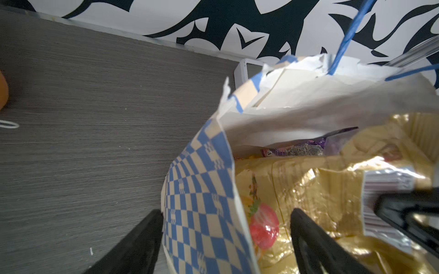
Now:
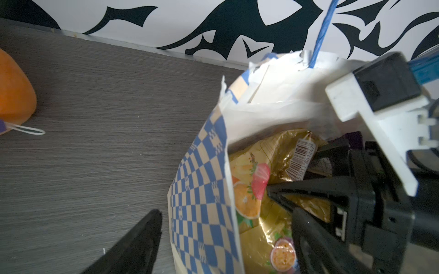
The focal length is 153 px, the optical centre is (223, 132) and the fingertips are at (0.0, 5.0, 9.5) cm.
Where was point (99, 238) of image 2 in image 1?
[85, 237]
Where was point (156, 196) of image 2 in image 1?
[146, 192]
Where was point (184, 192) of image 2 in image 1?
[177, 195]
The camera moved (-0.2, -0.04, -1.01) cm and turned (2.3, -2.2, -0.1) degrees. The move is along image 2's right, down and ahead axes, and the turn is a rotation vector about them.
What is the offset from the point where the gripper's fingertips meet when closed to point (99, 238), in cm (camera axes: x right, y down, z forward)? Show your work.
Match in image 1: (85, 237)
Lens distortion: small
Corrected for the turn = (85, 237) rotated by (-2.3, 2.2, 0.1) degrees = (91, 242)
Parallax in x = 91 - 99 = -8 px, too small to triangulate
Depth ≈ 23.6 cm
Right of the camera ≈ -19.2 cm
Down from the camera ≈ 15.3 cm
Offset = (right, down, depth) - fingertips = (-19.2, 15.3, 23.6) - (0.0, 5.0, 9.5) = (-19.2, 10.3, 14.1) cm
Between the fingers? no
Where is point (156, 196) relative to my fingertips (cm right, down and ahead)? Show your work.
Match in image 1: (146, 192)
Lens distortion: small
Corrected for the turn = (146, 192) rotated by (-2.3, 2.2, 0.1) degrees = (152, 198)
Parallax in x = 152 - 156 = -4 px, too small to triangulate
Depth ≈ 27.8 cm
Right of the camera ≈ -12.3 cm
Down from the camera ≈ 11.0 cm
Offset = (right, down, depth) - fingertips = (-12.3, 11.0, 27.8) - (0.0, 5.0, 9.5) = (-12.3, 6.0, 18.3) cm
Between the fingers? no
